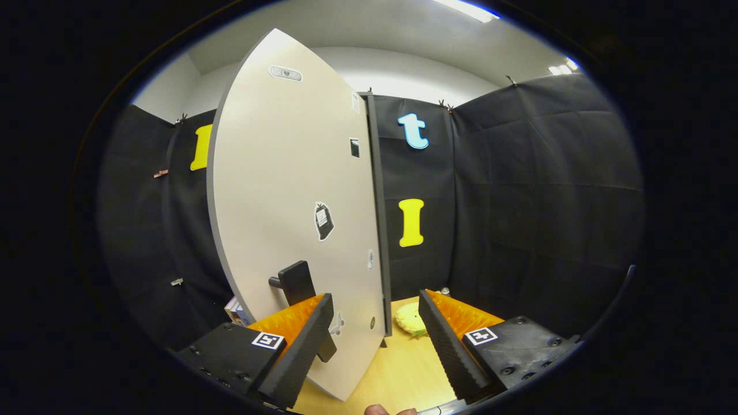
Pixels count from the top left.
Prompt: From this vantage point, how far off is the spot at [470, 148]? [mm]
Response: 990 millimeters from the camera.

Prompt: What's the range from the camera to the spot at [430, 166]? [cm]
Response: Estimated at 106.0 centimeters.

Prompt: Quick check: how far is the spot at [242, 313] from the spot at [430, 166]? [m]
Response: Around 1.240 meters.

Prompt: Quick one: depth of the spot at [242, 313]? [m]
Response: Looks like 0.455 meters.

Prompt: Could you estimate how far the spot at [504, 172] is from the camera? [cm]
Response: 80.1 centimeters, roughly.

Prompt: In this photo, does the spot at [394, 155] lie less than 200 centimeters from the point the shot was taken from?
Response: Yes.

